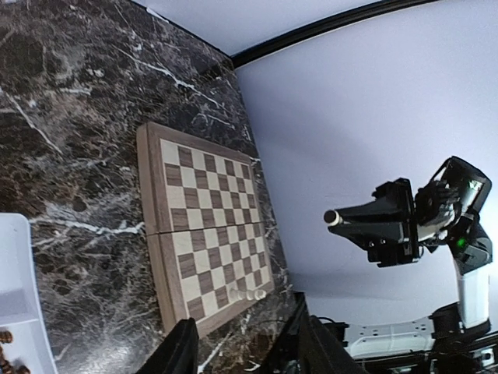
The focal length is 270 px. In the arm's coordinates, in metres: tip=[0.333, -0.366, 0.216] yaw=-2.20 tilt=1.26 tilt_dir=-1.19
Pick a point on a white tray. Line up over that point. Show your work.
White tray: pixel (12, 253)
Going straight down, the gripper lands at: (57, 308)
Gap right in the picture ≈ -0.053 m
Gap up in the picture ≈ 0.036 m
Picture right, in the arm's axes = (cos(yaw), sin(yaw)) = (cos(-2.20), sin(-2.20)) = (-0.589, -0.808)
Picture up, in the arm's axes = (-sin(yaw), cos(yaw)) = (0.808, -0.589)
Move = gap right * picture right + gap up * picture up = -0.053 * (-0.589, -0.808) + 0.036 * (0.808, -0.589) = (0.060, 0.022) m
Goal = tip + move = (0.333, -0.366) + (0.060, 0.022) = (0.393, -0.344) m
Length of the move = sqrt(0.060^2 + 0.022^2) = 0.064 m
Lined up to begin with (within 0.02 m)? 0.064 >= 0.02, so no
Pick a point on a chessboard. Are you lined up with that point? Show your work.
Chessboard: pixel (208, 251)
Going straight down, the gripper lands at: (57, 308)
Gap right in the picture ≈ 0.191 m
Gap up in the picture ≈ 0.107 m
Picture right, in the arm's axes = (cos(yaw), sin(yaw)) = (cos(-2.20), sin(-2.20)) = (-0.589, -0.808)
Picture up, in the arm's axes = (-sin(yaw), cos(yaw)) = (0.808, -0.589)
Move = gap right * picture right + gap up * picture up = 0.191 * (-0.589, -0.808) + 0.107 * (0.808, -0.589) = (-0.026, -0.217) m
Goal = tip + move = (0.333, -0.366) + (-0.026, -0.217) = (0.307, -0.583) m
Length of the move = sqrt((-0.026)^2 + (-0.217)^2) = 0.219 m
Lined up (within 0.02 m)? 0.219 >= 0.02, so no
